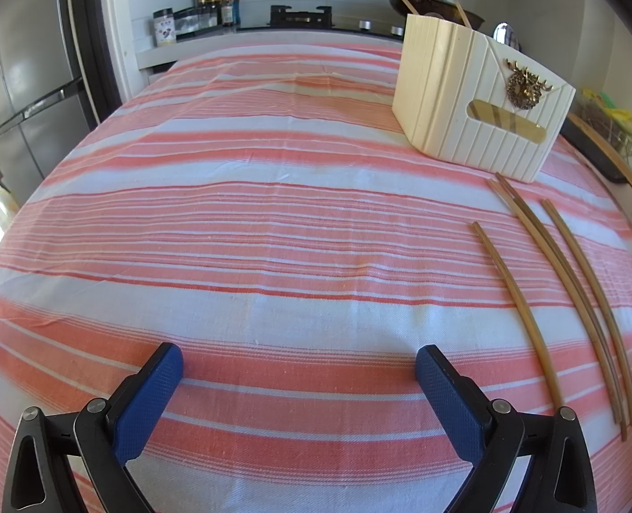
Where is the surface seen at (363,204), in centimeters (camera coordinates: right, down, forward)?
(3.0, -3.3, 17.0)

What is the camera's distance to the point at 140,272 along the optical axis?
0.13m

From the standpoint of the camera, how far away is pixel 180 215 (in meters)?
0.16

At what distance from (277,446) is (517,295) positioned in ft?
0.50

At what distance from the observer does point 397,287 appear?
5.27 inches

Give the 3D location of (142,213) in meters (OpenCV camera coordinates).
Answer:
(-0.115, -0.030, 0.156)

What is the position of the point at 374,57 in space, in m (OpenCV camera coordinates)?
(0.129, -0.416, 0.458)

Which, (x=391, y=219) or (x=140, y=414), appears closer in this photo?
(x=140, y=414)

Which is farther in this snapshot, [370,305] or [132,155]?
[132,155]

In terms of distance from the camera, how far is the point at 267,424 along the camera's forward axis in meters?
0.09

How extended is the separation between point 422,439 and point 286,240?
0.387 ft

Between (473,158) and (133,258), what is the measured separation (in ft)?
0.91

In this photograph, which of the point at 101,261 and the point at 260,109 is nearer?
the point at 101,261

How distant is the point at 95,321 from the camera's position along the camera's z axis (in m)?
0.11

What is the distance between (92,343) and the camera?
0.10 m

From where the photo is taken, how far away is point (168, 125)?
0.770 ft

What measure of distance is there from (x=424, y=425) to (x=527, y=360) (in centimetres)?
7.4

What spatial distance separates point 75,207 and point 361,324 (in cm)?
23.3

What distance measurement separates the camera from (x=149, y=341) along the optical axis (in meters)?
0.10

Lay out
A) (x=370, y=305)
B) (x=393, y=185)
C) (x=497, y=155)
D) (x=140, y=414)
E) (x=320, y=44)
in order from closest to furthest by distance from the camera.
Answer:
(x=140, y=414)
(x=370, y=305)
(x=393, y=185)
(x=497, y=155)
(x=320, y=44)

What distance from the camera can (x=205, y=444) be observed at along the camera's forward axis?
0.267 ft

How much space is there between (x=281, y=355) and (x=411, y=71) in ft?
0.88

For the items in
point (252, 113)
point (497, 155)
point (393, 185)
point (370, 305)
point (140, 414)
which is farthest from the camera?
point (252, 113)
